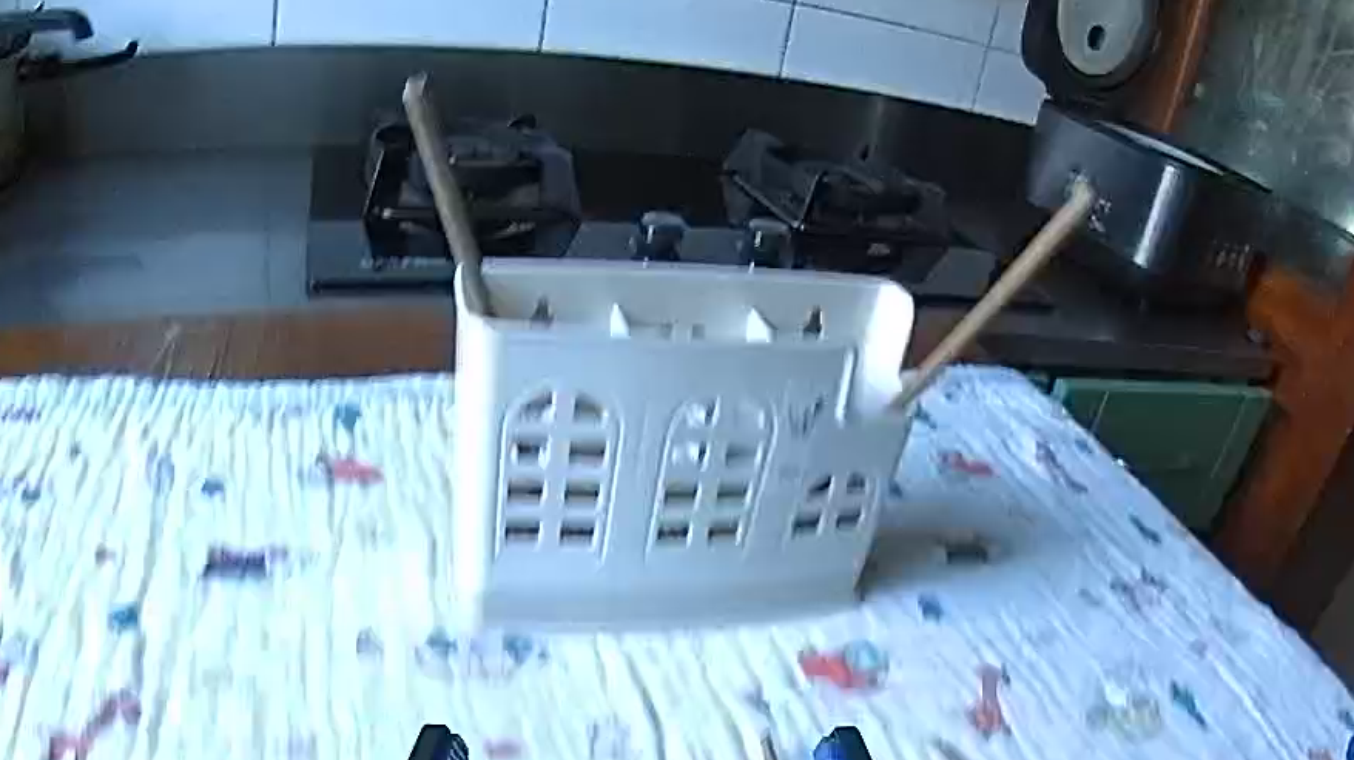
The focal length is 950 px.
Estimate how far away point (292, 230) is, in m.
0.79
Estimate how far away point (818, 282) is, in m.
0.41
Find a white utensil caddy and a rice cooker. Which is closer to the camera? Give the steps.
White utensil caddy: at (685, 443), depth ≈ 36.1 cm
Rice cooker: at (1124, 134), depth ≈ 96.8 cm
Depths: 36.1 < 96.8
Answer: white utensil caddy
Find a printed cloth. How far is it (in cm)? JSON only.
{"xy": [138, 689], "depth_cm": 33.8}
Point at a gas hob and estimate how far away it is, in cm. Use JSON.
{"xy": [646, 219], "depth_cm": 83.8}
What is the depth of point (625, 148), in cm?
115.0
